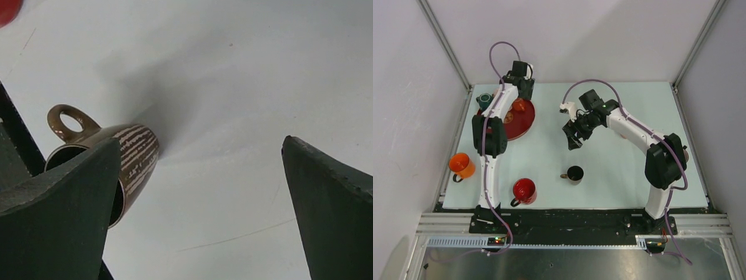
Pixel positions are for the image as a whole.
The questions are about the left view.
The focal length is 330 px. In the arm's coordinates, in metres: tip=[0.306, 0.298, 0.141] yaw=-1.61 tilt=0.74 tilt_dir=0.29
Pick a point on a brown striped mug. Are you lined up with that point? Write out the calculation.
Brown striped mug: pixel (129, 158)
Spot straight below the gripper: (245, 98)
Offset right in the picture ≈ -0.073 m
Offset up in the picture ≈ -0.037 m
Picture right, in the arm's axes = (cos(yaw), sin(yaw)) = (cos(-1.61), sin(-1.61)) = (-0.039, -0.999)
Picture up, in the arm's axes = (-sin(yaw), cos(yaw)) = (0.999, -0.039)
Move = offset right * picture right + offset up * picture up = -0.073 * (-0.039, -0.999) + (-0.037) * (0.999, -0.039) = (-0.034, 0.074) m
Goal = tip + move = (0.306, 0.298) + (-0.034, 0.074) = (0.272, 0.372) m
Length of the move = sqrt((-0.034)^2 + 0.074^2) = 0.081 m
Lined up (within 0.02 m)? 0.081 >= 0.02, so no
